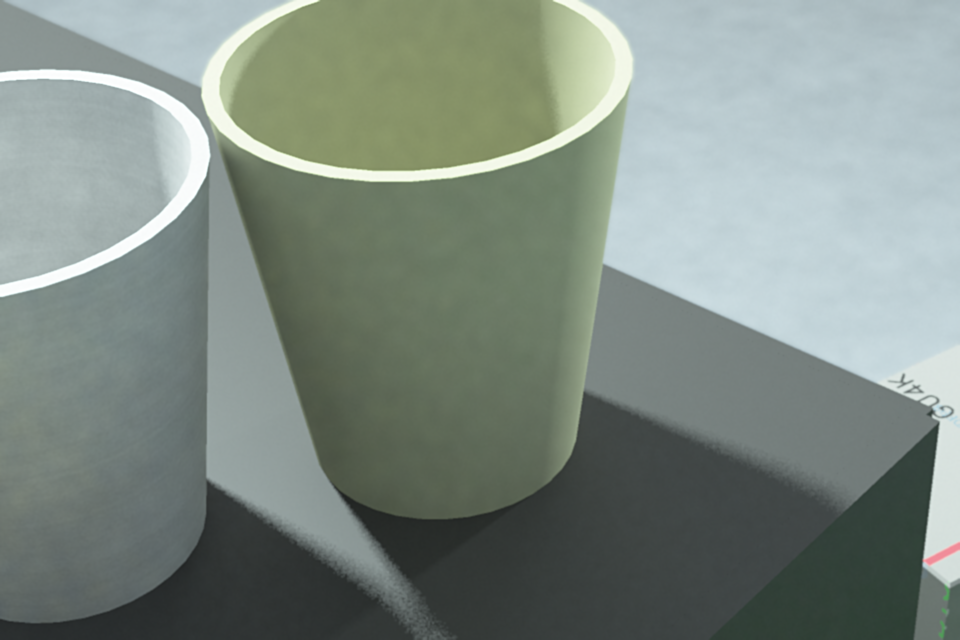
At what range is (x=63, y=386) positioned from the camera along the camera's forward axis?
12.26 inches

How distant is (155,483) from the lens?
1.117ft

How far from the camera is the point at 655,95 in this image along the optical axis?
2409 mm

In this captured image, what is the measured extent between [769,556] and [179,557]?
11.3 cm

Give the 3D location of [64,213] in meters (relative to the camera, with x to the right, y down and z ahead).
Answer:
(-0.081, -0.021, 0.366)

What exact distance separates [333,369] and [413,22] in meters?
0.075

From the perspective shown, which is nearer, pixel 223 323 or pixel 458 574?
pixel 458 574

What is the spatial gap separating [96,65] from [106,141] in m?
0.185

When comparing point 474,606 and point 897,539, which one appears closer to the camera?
point 474,606

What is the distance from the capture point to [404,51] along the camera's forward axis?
0.377 m

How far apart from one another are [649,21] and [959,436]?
83.33 inches

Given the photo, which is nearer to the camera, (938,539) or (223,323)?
(223,323)

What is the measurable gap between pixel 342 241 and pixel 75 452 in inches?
2.31

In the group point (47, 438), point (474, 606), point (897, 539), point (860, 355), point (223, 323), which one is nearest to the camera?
point (47, 438)

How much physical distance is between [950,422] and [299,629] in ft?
0.781

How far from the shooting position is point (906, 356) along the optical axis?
6.349 ft

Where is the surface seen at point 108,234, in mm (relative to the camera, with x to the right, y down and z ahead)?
(-73, -17, 366)

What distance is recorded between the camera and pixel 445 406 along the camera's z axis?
13.65 inches

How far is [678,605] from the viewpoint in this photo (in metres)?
0.346

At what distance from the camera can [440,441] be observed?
1.158ft

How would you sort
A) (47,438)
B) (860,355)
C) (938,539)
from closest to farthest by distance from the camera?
1. (47,438)
2. (938,539)
3. (860,355)

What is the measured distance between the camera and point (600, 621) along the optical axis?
0.344 m

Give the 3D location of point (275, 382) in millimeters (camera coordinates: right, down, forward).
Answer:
(-45, 14, 407)
